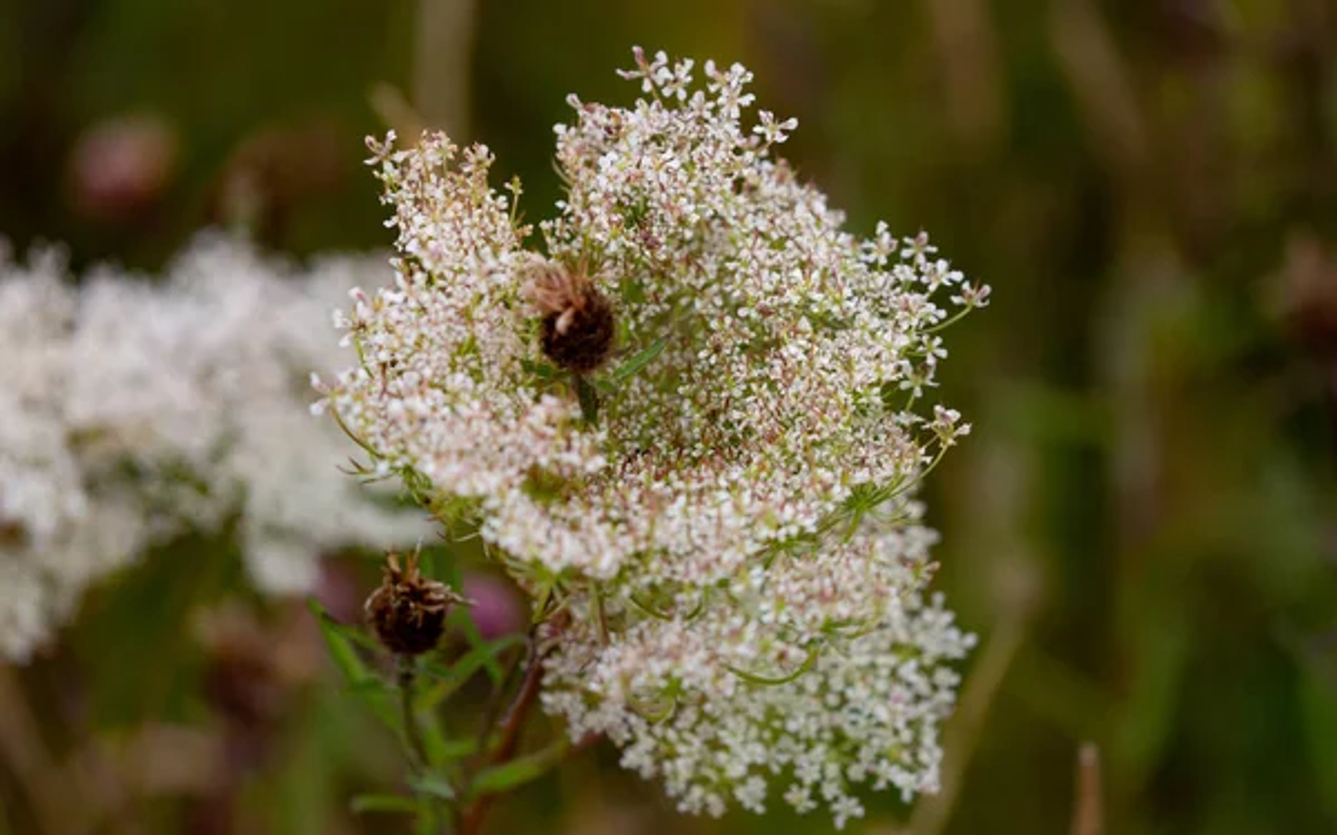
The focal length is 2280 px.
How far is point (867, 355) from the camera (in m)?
0.324
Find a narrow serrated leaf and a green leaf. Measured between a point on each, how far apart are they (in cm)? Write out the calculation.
Narrow serrated leaf: at (520, 771), depth: about 35.0 cm
Green leaf: at (466, 669), depth: about 33.8 cm
Offset across the image: about 1.9 cm
Depth offset = 35.0 - 33.8 = 1.2 cm
Distance = sqrt(offset across the image^2 + depth offset^2) = sqrt(1.9^2 + 1.2^2) = 2.2 cm
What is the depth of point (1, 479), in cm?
45.9
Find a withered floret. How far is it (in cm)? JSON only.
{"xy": [573, 319], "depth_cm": 30.8}
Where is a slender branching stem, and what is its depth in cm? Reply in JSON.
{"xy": [408, 711], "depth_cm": 34.2}
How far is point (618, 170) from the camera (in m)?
0.323
